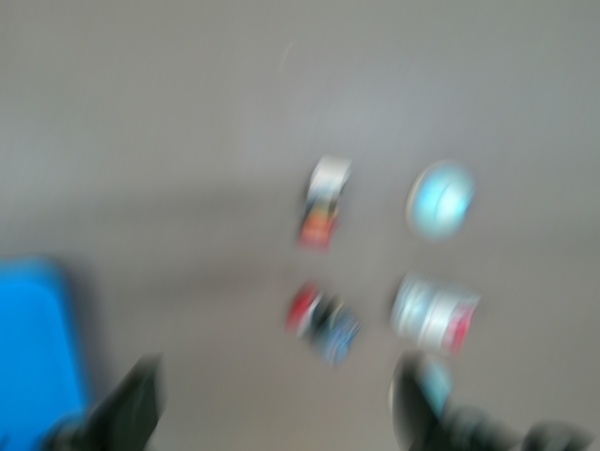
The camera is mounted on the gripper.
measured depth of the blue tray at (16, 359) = 49 centimeters
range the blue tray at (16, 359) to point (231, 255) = 29 centimeters
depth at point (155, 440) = 51 centimeters
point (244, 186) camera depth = 46 centimeters
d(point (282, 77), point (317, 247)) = 20 centimeters
